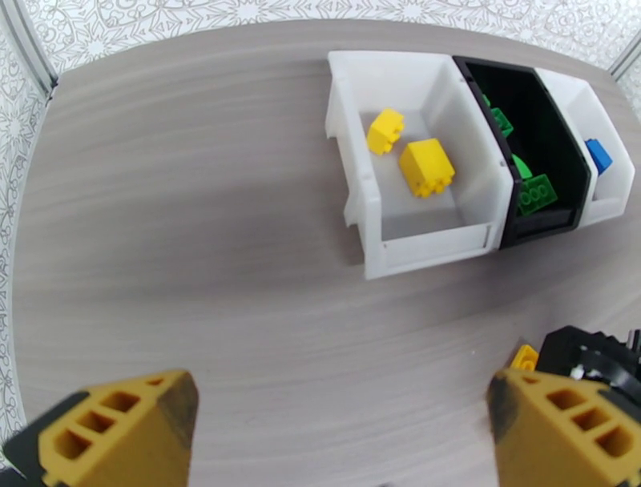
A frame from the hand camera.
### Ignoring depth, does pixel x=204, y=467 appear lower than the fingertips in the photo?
yes

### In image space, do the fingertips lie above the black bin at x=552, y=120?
no

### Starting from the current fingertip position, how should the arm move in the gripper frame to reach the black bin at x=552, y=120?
23.0 centimetres to the right, then 6.0 centimetres up, then 24.7 centimetres forward

